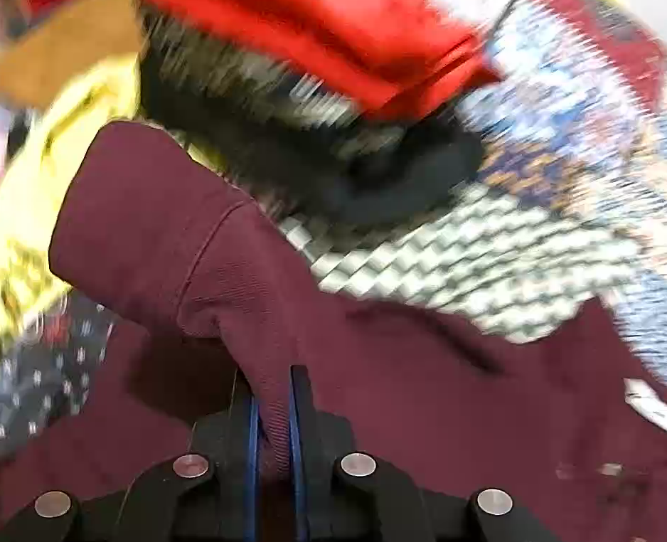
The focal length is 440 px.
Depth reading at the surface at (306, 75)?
~25.9 cm
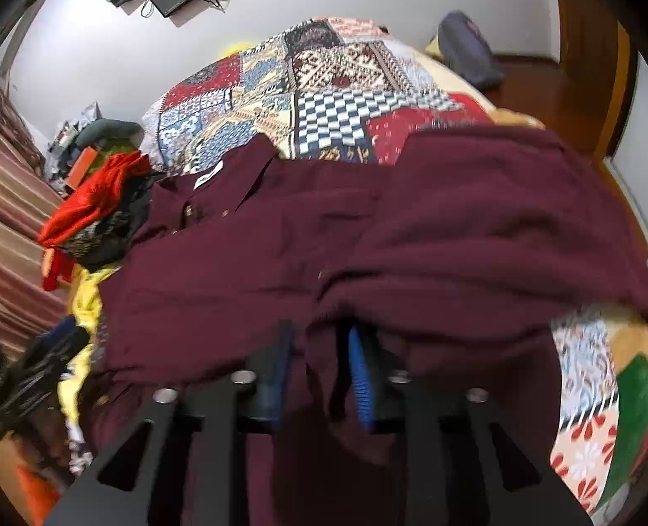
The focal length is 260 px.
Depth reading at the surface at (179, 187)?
~32.1 cm
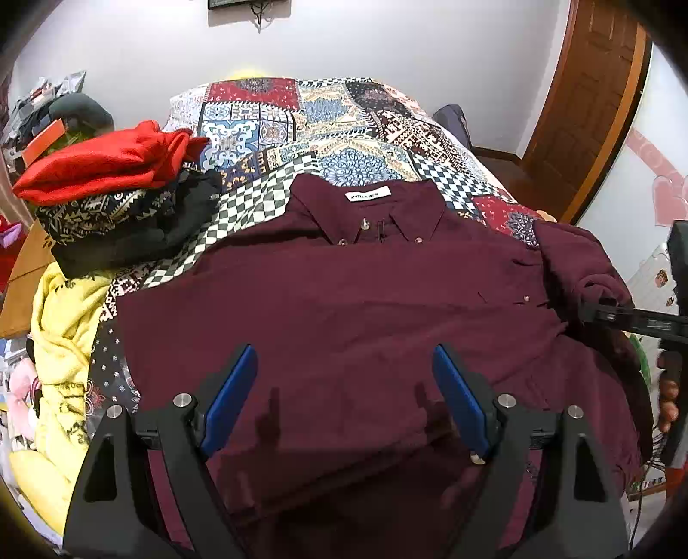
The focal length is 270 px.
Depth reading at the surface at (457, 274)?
~25.7 cm
